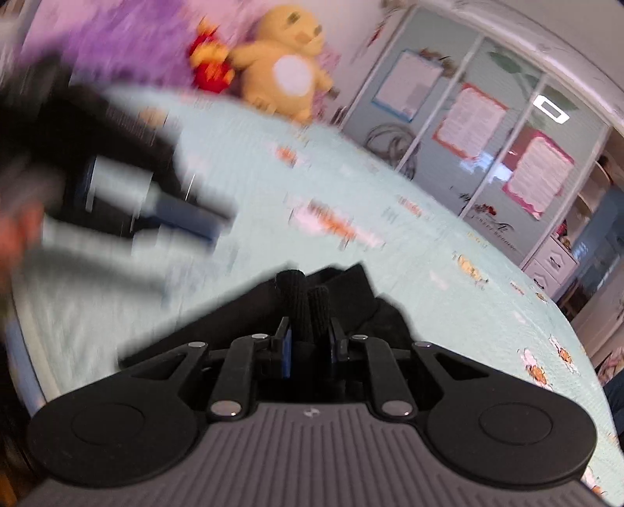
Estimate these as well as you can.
Estimate the camera's range to the spot at pixel (278, 123).
1.11 metres
which is nearer, the spot at pixel (353, 74) or the spot at pixel (200, 103)
the spot at pixel (200, 103)
what is distance between the spot at pixel (434, 255) and the spot at pixel (278, 123)
0.82 metres
